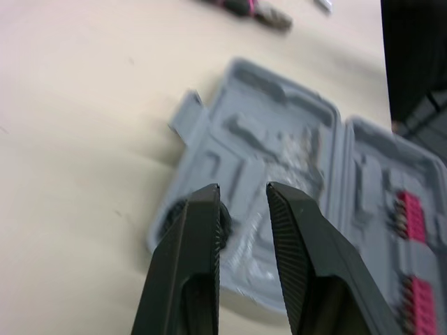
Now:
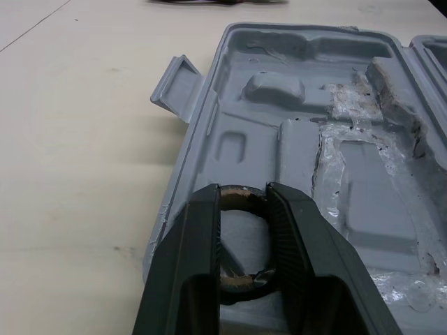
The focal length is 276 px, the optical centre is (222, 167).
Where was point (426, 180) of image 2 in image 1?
hidden
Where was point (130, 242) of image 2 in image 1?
[134, 210]
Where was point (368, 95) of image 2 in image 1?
[305, 150]
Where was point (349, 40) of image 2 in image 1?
[311, 102]
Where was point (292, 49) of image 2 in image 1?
[272, 93]
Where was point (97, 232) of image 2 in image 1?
[113, 198]
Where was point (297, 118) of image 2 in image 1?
[255, 155]
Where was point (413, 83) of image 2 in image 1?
[333, 153]
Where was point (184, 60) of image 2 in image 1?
[195, 94]
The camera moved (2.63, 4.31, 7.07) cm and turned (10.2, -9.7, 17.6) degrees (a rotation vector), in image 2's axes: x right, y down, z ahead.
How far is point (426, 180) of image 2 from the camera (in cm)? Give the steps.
In image 1: hidden, so can't triangulate
Estimated depth: about 12.4 cm
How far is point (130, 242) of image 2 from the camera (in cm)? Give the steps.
In image 1: (134, 210)
Lens distortion: small
Corrected for the turn = (134, 210) rotated by (-10.2, 9.7, -17.6) degrees = (204, 278)
Disparity in x = 204 - 130 = 74 px
Pixels from centre = 204 - 222 = -18 px
Depth = (focal length * move right - pixels from centre * move ahead) / disparity = (276 * 2.63 - (-18) * 7.07) / 74 = (725.88 - (-127.26)) / 74 = 853.14 / 74 = 11.5 cm
